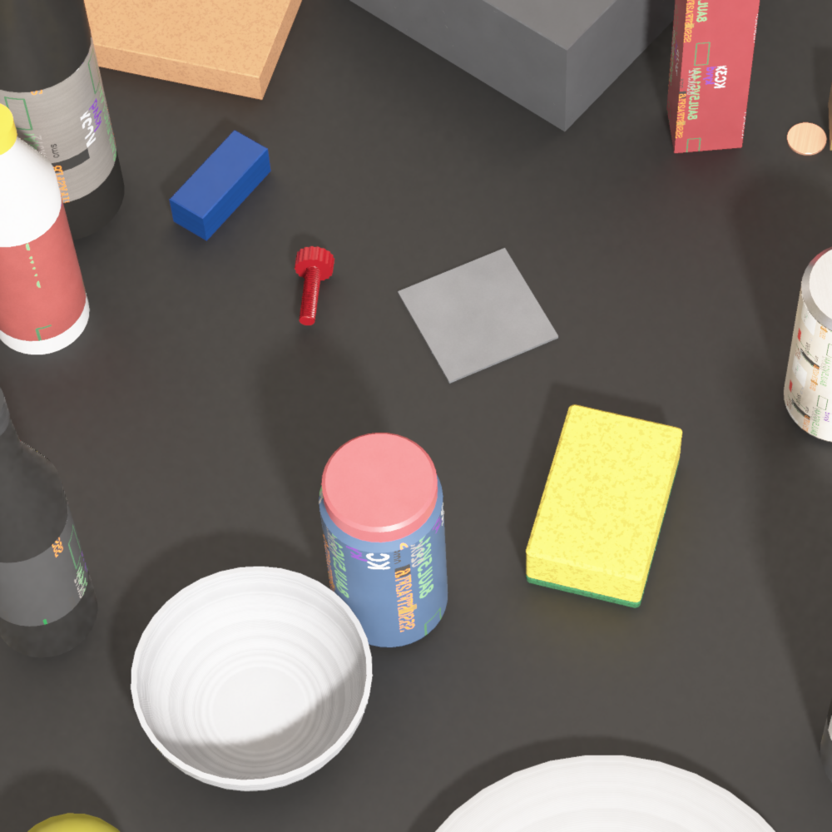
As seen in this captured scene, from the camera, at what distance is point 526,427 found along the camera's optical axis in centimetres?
154.1

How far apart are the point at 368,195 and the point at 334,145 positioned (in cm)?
4.7

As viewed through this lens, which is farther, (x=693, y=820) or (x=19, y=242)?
(x=19, y=242)

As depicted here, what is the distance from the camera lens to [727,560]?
148.9 centimetres

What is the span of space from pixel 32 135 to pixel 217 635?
326 millimetres

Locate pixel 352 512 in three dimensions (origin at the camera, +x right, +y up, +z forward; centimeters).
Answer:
(-3.4, -5.1, 135.5)

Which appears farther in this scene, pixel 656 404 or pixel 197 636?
pixel 656 404

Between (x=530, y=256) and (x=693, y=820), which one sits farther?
(x=530, y=256)

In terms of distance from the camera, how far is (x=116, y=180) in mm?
1618

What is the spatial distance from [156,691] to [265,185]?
37.5 centimetres

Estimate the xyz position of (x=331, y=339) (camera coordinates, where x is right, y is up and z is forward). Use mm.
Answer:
(-52, 47, 1579)

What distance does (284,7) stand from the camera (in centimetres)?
169.0

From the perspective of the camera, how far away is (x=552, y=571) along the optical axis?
1464mm

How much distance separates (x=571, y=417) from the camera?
1.502m

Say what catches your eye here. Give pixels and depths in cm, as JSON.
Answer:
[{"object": "coin", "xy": [806, 139], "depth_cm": 164.6}, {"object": "bowl", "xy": [252, 678], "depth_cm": 145.5}]

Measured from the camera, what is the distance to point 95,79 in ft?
5.037

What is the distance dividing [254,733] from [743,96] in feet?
1.670

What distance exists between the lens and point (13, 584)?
1394 millimetres
